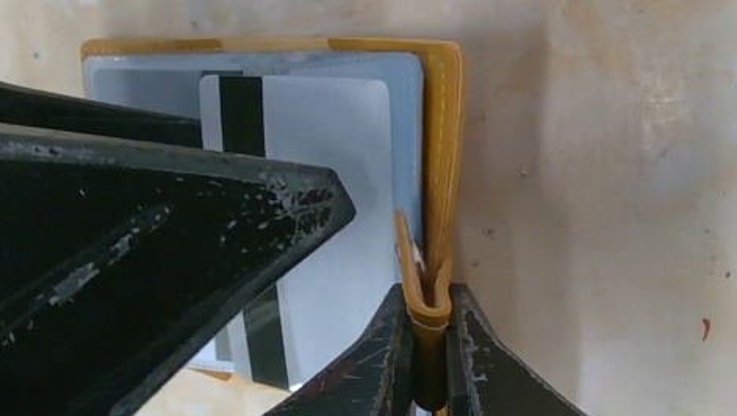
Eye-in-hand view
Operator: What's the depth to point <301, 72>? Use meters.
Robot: About 0.164 m.
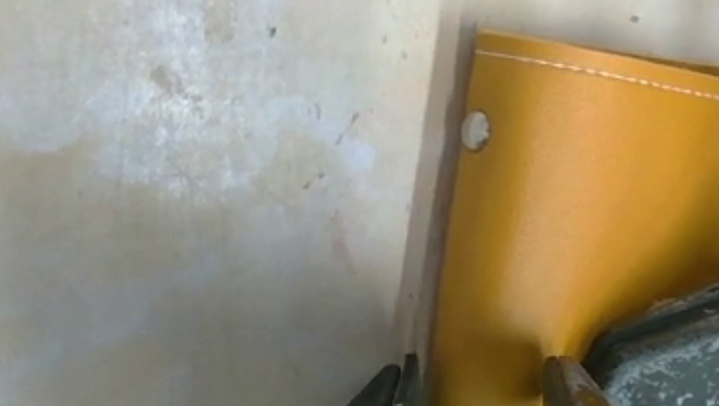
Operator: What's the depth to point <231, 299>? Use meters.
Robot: About 0.131 m.
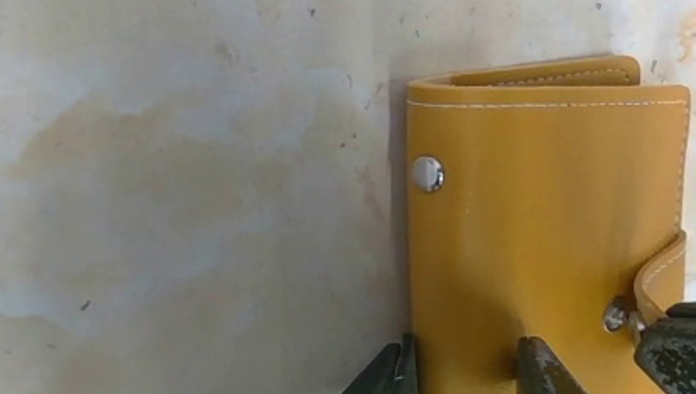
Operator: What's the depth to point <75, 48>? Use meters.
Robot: About 0.108 m.
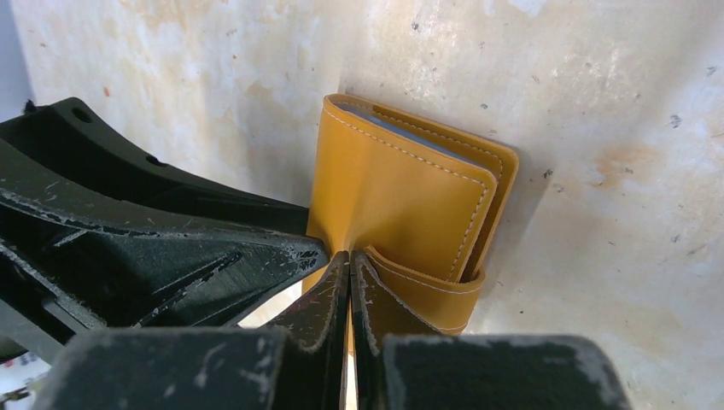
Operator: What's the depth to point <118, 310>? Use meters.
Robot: About 0.135 m.
